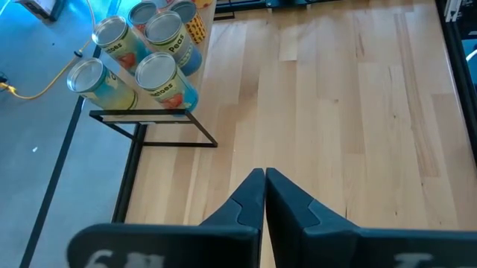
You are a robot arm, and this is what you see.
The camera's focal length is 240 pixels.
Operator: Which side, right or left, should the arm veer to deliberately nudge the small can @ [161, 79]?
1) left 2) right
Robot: 1) left
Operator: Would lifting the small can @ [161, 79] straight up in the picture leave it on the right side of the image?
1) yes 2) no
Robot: 2) no
